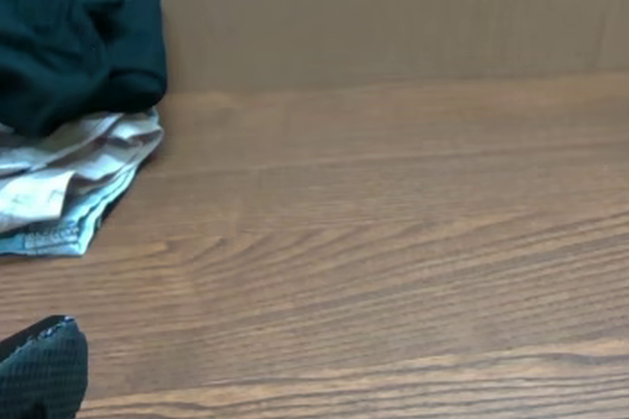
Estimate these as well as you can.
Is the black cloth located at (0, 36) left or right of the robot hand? left
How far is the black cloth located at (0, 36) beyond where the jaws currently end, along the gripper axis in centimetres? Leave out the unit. 28
